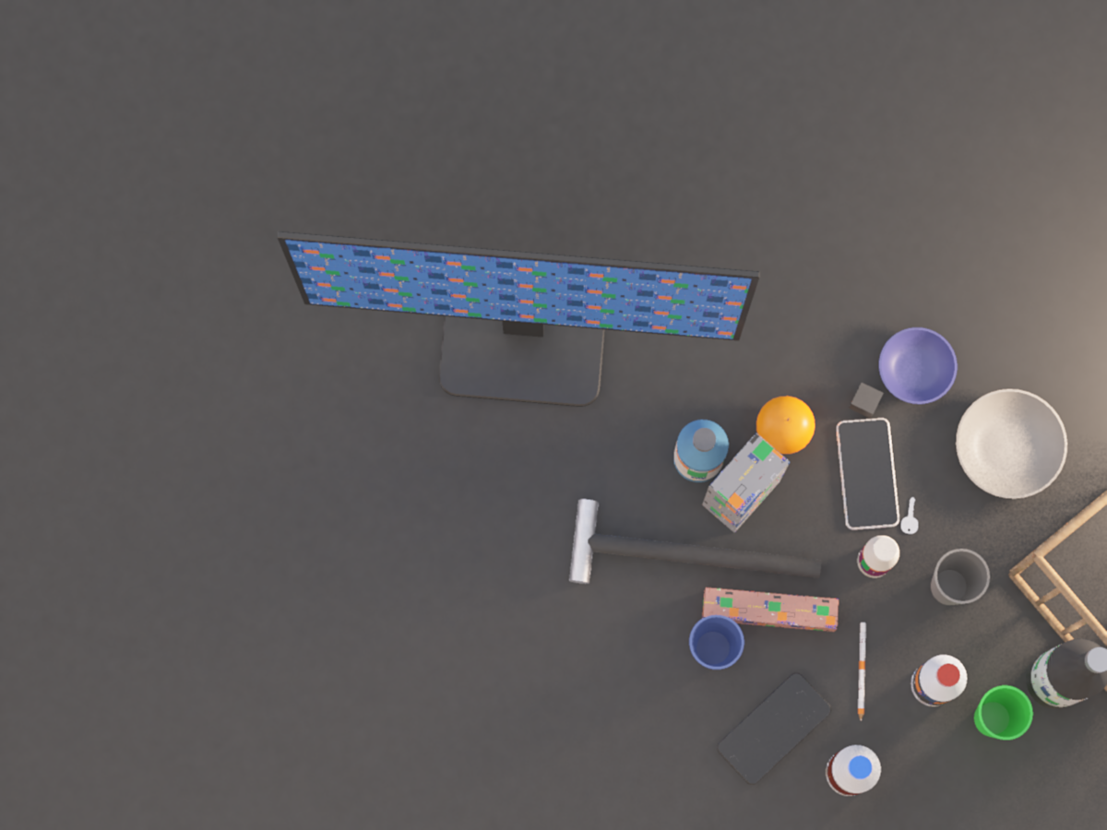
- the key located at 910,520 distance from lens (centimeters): 360
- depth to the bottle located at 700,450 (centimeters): 348
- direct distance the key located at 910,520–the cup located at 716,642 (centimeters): 31
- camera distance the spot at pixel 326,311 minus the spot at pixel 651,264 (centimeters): 49
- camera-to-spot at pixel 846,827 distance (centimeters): 353
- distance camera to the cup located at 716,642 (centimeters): 357
